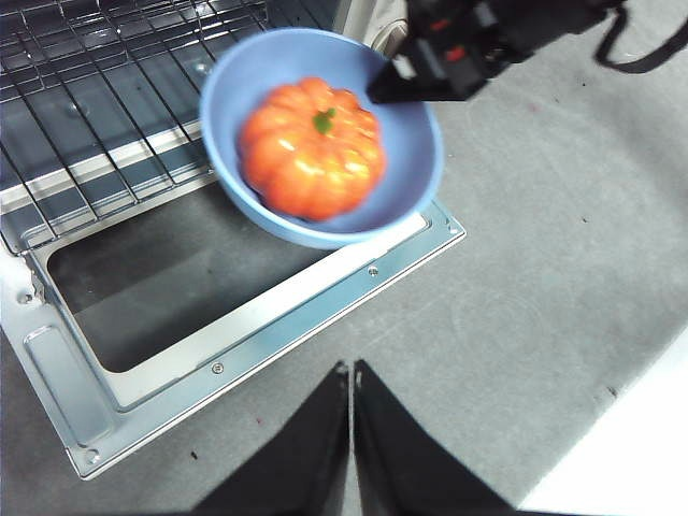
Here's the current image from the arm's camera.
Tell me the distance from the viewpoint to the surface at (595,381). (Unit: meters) 0.396 m.
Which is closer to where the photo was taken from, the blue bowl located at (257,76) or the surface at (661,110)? The blue bowl located at (257,76).
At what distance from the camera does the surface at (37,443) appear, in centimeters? 28.5 cm.
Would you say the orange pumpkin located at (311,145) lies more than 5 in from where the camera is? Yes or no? Yes.
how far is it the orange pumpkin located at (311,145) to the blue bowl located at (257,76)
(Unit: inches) 2.5 in.
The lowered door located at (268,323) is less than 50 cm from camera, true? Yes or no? Yes.
